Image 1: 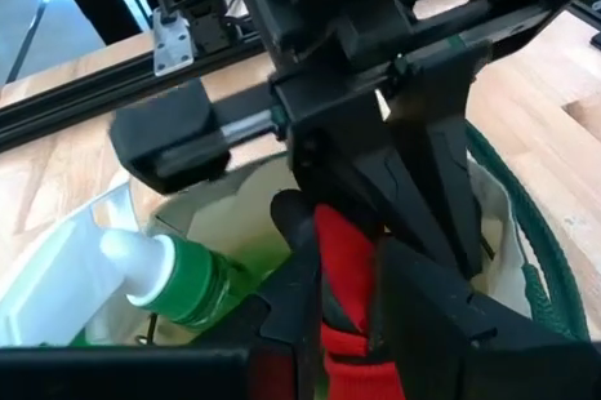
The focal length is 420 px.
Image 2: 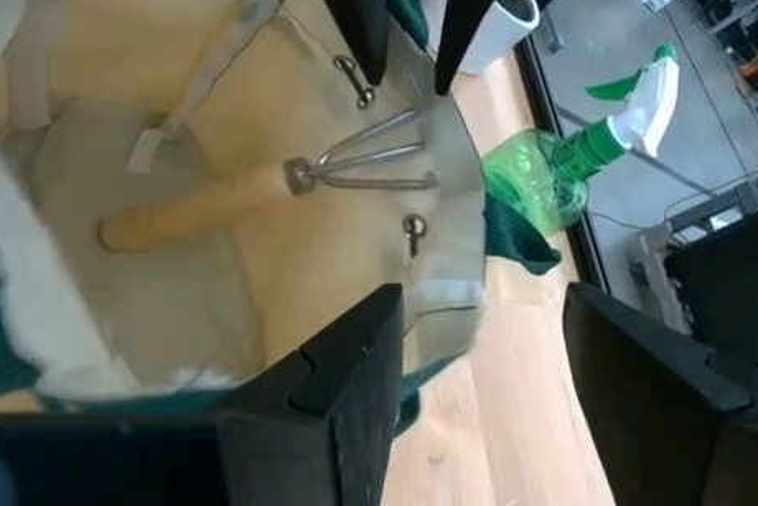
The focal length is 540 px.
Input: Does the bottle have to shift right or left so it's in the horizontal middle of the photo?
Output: Left
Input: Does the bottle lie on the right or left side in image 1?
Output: Left
